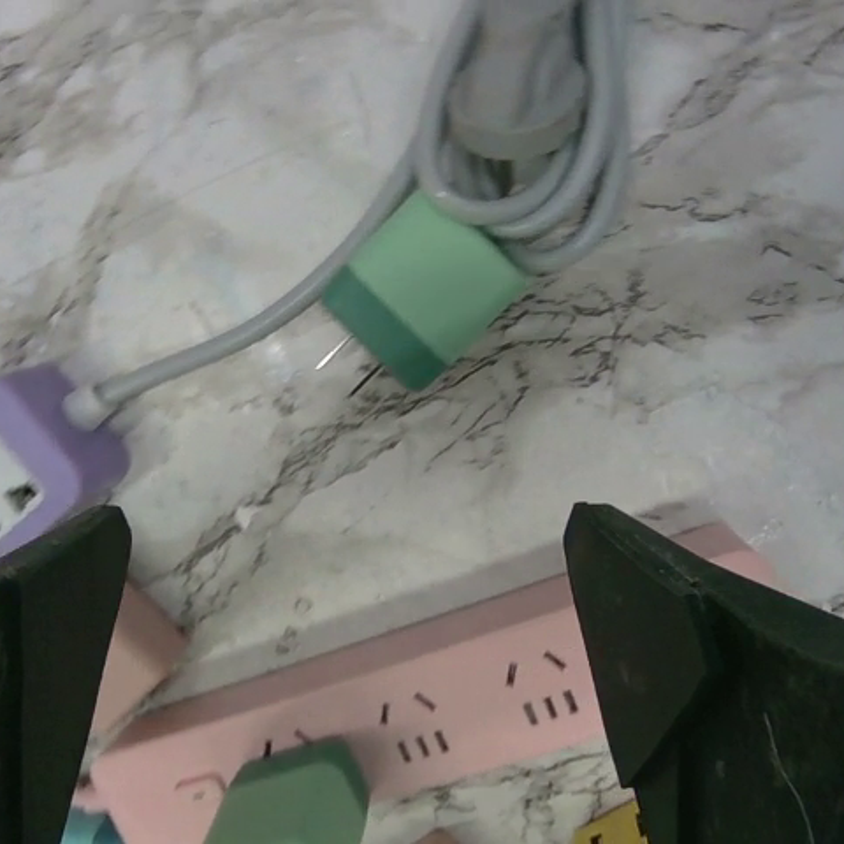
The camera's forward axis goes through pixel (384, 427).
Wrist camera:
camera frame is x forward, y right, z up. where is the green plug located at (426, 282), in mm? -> (208, 12, 40)
